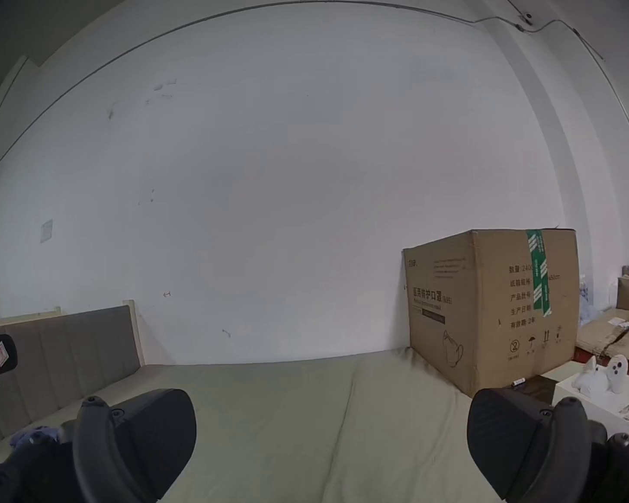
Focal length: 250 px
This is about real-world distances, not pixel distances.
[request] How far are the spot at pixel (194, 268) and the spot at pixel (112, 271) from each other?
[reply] Close to 628 millimeters.
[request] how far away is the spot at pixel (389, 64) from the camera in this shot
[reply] The camera is 1290 millimeters from the spot at pixel (389, 64).
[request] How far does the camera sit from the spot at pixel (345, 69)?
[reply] Close to 1296 millimeters.
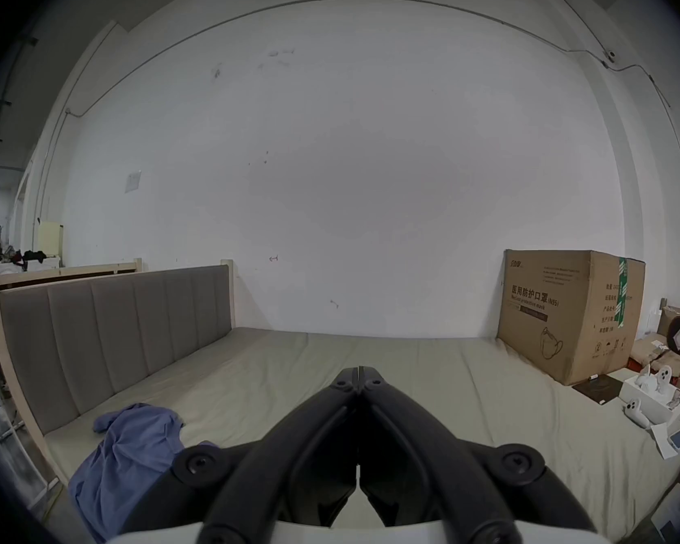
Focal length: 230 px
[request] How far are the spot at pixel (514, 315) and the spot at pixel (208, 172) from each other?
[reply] Close to 1927 millimeters.
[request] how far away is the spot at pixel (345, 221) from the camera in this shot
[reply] The camera is 1148 millimeters from the spot at pixel (345, 221).
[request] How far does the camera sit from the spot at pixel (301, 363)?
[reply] Close to 837 millimeters.
